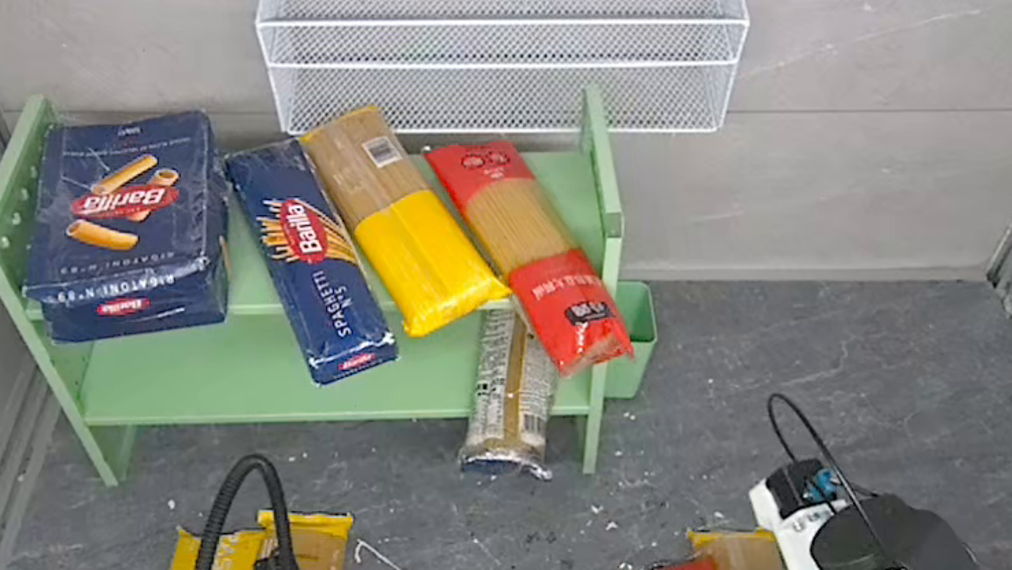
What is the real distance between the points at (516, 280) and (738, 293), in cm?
49.2
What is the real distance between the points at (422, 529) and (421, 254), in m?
0.32
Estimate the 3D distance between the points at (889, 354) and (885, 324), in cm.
4.5
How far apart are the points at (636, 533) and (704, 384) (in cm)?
21.3
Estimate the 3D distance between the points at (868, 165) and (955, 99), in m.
0.11
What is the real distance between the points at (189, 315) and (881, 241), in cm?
85.4
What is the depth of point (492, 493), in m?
1.04
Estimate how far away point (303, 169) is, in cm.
89.0
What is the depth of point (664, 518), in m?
1.02
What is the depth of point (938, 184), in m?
1.16
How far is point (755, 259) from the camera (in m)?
1.26
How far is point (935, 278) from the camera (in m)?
1.25
